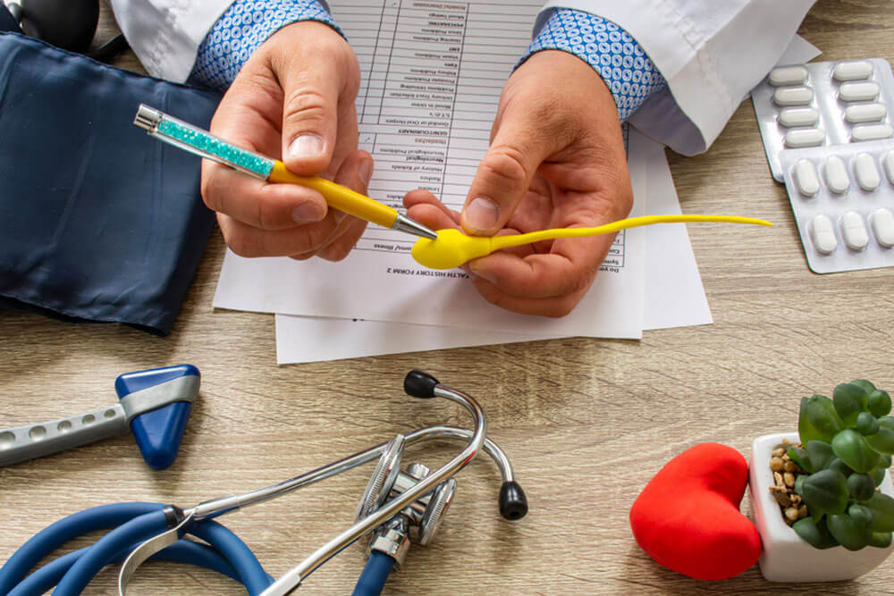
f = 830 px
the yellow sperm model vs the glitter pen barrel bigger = The yellow sperm model.
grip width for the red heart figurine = 5 centimeters.
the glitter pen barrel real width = 1 centimeter.
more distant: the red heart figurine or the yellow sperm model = The yellow sperm model.
